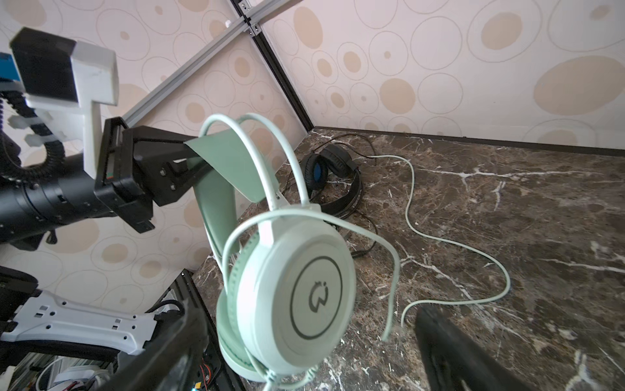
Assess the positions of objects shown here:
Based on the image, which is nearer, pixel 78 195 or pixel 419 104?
pixel 78 195

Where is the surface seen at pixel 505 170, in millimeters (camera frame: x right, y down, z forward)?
(396, -43, 449)

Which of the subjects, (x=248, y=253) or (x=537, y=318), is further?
(x=537, y=318)

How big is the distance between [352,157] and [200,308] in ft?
2.043

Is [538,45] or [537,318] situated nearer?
[537,318]

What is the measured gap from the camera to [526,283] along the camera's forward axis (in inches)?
13.23

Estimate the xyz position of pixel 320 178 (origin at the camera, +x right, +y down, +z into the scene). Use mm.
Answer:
(25, -44, 676)

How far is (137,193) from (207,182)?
72 millimetres

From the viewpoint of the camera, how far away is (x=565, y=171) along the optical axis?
397mm

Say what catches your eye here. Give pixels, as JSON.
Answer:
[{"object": "pale cord", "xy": [471, 248]}]

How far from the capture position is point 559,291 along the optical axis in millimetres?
315

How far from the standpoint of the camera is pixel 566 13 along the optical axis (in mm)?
327

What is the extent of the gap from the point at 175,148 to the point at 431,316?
9.30 inches

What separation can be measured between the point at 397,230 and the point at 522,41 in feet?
1.253

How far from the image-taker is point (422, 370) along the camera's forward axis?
1.101ft

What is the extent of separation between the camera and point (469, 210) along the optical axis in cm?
43.8

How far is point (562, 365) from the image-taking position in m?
0.276

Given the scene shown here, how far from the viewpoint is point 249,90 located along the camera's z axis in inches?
31.45
